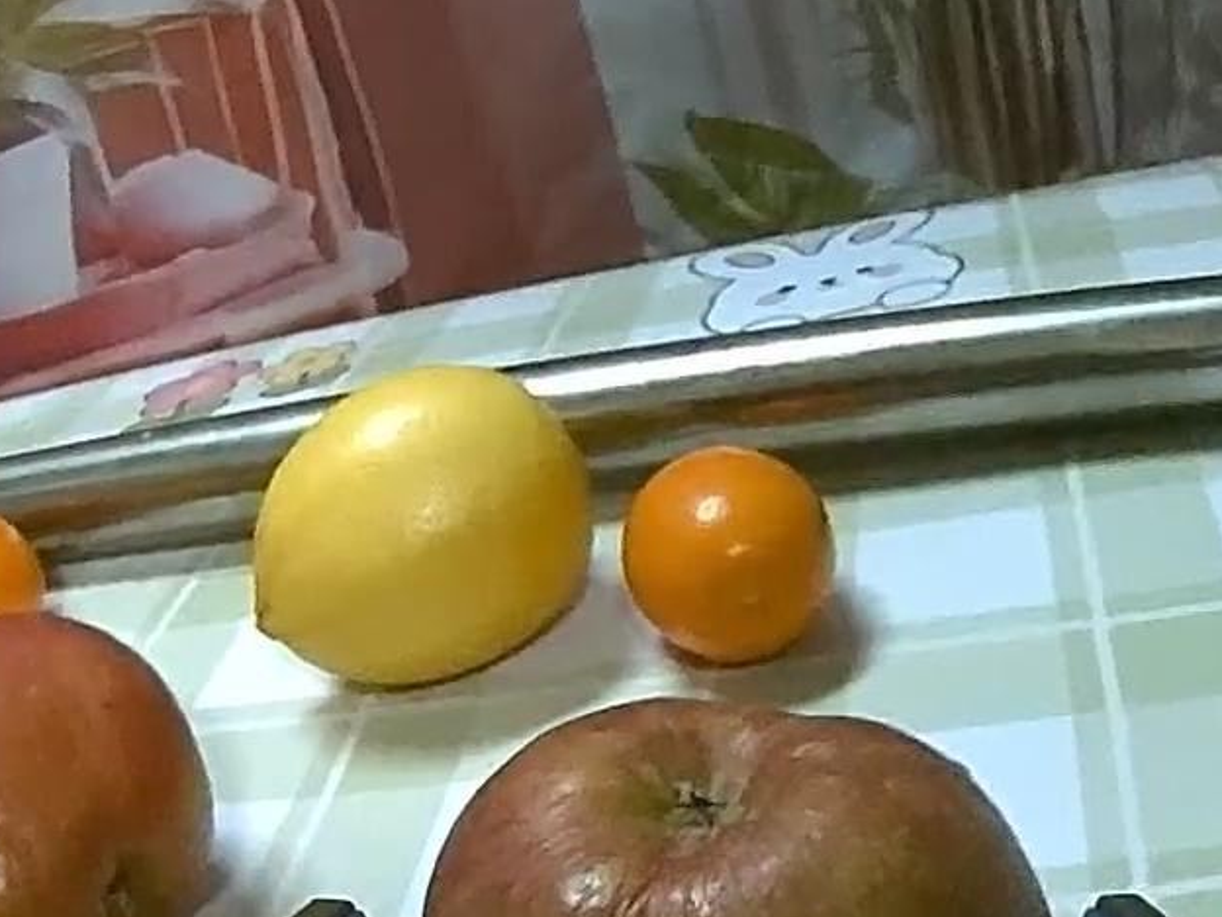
Prompt: Pushed sideways the short way to the frame's border, which border does the lemon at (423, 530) hit, left or right?
[a] right [b] left
Response: [b] left

Prompt: In standard image coordinates, is the x value of the lemon less than half the image width?
[a] no [b] yes
Response: [b] yes

